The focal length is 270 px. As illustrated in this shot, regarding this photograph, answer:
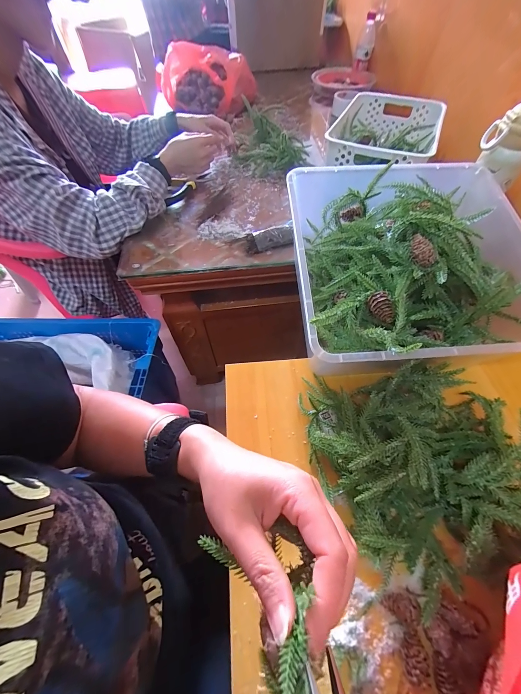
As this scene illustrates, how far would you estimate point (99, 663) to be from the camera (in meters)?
0.15

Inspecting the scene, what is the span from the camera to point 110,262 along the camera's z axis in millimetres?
780

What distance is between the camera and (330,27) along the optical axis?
135.7 cm

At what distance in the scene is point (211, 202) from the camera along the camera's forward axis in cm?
62.7

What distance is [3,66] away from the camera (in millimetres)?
556

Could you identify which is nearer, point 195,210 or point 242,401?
point 242,401

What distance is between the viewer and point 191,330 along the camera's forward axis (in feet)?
2.27

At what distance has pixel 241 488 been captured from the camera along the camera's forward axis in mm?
168

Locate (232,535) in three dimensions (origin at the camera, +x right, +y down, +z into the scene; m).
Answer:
(-0.016, 0.109, 0.155)

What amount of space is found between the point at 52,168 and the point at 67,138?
0.29 metres

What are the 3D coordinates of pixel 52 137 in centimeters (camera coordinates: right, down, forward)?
(-50.8, -51.4, 66.0)

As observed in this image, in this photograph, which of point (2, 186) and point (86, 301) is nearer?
point (2, 186)

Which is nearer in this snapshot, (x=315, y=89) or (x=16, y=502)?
(x=16, y=502)

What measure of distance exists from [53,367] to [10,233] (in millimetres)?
596

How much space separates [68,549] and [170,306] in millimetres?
516

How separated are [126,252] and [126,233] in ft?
0.12

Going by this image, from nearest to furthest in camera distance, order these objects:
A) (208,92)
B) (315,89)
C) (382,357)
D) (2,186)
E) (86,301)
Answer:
(382,357) → (2,186) → (86,301) → (208,92) → (315,89)

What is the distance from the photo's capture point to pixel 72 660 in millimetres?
147

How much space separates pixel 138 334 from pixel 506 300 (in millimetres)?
782

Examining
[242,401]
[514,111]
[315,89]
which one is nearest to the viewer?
[242,401]

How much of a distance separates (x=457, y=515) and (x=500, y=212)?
40.4 centimetres

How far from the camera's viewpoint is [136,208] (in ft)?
1.79

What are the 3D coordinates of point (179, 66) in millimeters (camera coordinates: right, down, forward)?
(-266, -918, 882)
